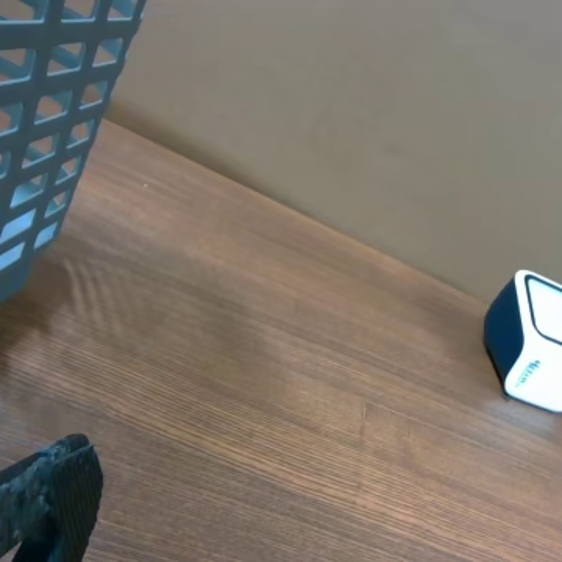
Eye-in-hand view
<question>sideways and vertical correction to aim the gripper at the grey plastic basket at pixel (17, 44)? (in centimetres)</question>
<answer>11.7 centimeters to the left / 7.0 centimeters up</answer>
<question>Along the line the hand is pointing, how far ahead of the fingertips does the grey plastic basket lie? (in centimetres)</question>
<answer>12.4 centimeters</answer>
